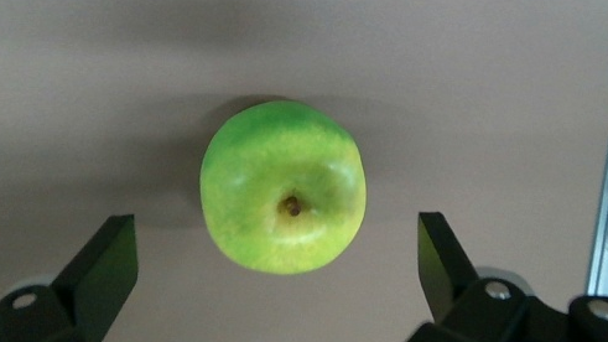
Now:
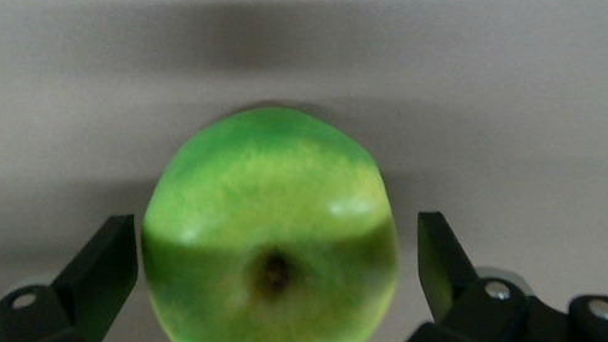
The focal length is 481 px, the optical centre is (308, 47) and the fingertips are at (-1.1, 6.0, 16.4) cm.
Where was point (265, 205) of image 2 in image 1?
[292, 162]
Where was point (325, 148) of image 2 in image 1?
[326, 128]
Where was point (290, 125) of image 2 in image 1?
[303, 113]
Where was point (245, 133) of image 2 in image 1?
[276, 117]
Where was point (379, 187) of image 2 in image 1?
[358, 155]
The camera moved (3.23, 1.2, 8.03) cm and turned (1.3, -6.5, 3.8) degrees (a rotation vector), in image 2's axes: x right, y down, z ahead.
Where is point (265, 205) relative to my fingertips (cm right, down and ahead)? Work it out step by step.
Same point in image 1: (292, 162)
Lens distortion: small
With the camera's turn undone = (292, 162) rotated by (-1.3, 6.5, -3.8) degrees = (355, 173)
Disparity in x = 355 - 265 = 90 px
Pixels from centre = 355 - 308 = 47 px
Depth = (focal length * move right - pixels from centre * move ahead) / disparity = (481 * 3.23 - 47 * 8.03) / 90 = (1553.63 - 377.41) / 90 = 1176.22 / 90 = 13.1 cm
Right of the camera = (x - centre x) * depth / focal length = (265 - 308) * 13.1 / 481 = -1.2 cm
Down from the camera = (y - centre y) * depth / focal length = (205 - 47) * 13.1 / 481 = 4.3 cm
From the fingertips = (right, down, depth) - fingertips = (-1.2, 4.3, 13.1) - (-1.1, 6.0, 16.4) = (-0.1, -1.7, -3.3) cm
Would the fingertips close on that exact spot? no
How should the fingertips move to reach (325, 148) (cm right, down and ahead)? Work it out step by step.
Same point in image 1: (326, 128)
Lens distortion: small
With the camera's turn undone = (326, 128) rotated by (-1.3, 6.5, -3.8) degrees = (387, 137)
Disparity in x = 387 - 325 = 62 px
Pixels from centre = 387 - 308 = 79 px
Depth = (focal length * move right - pixels from centre * move ahead) / disparity = (481 * 3.23 - 79 * 8.03) / 62 = (1553.63 - 634.37) / 62 = 919.26 / 62 = 14.8 cm
Right of the camera = (x - centre x) * depth / focal length = (325 - 308) * 14.8 / 481 = 0.5 cm
Down from the camera = (y - centre y) * depth / focal length = (148 - 47) * 14.8 / 481 = 3.1 cm
From the fingertips = (right, down, depth) - fingertips = (0.5, 3.1, 14.8) - (-1.1, 6.0, 16.4) = (1.6, -2.9, -1.6) cm
Would the fingertips close on that exact spot? no
